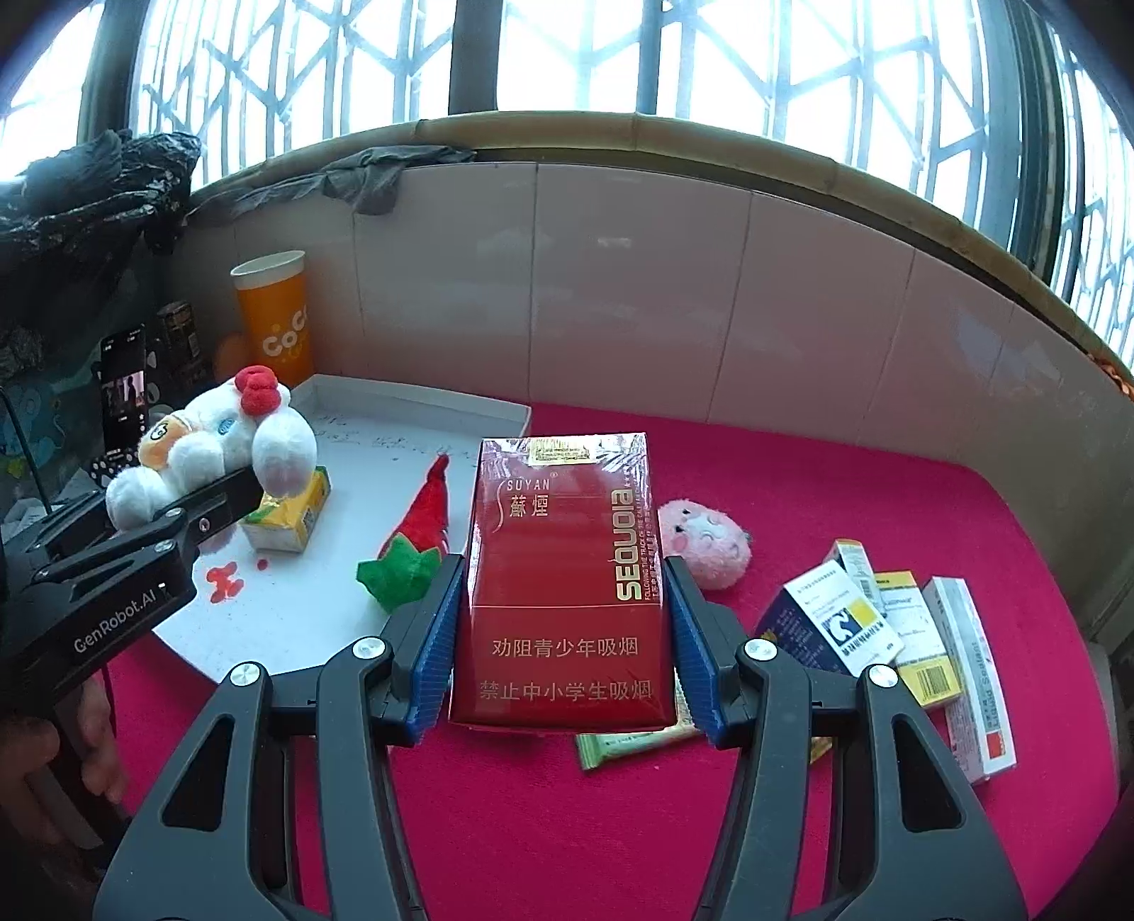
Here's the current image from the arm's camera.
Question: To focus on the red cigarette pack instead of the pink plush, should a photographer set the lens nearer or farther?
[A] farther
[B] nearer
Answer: B

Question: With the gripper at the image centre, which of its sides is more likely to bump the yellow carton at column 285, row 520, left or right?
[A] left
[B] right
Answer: A

